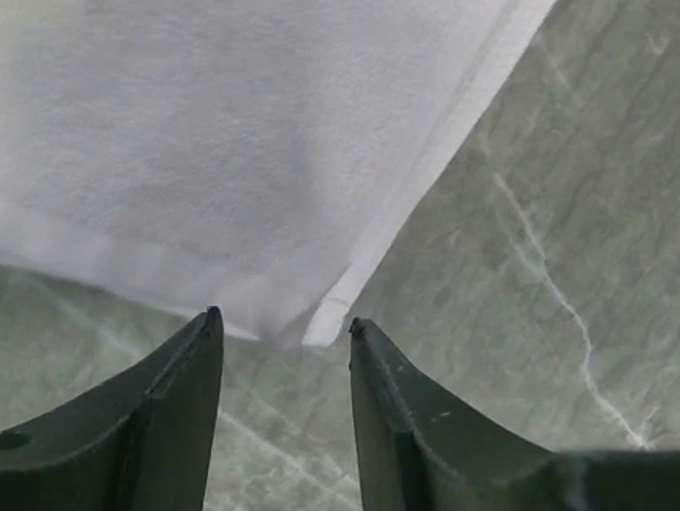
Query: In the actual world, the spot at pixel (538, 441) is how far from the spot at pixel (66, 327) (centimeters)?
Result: About 17.5 centimeters apart.
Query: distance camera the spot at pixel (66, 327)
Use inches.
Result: It's roughly 6.3 inches from the lens.
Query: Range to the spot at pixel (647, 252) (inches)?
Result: Depth: 7.7 inches.
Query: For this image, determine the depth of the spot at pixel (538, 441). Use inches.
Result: Somewhere near 9.5 inches.
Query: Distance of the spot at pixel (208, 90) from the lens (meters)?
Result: That's 0.131 meters.
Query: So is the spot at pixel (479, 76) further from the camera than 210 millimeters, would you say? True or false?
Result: False
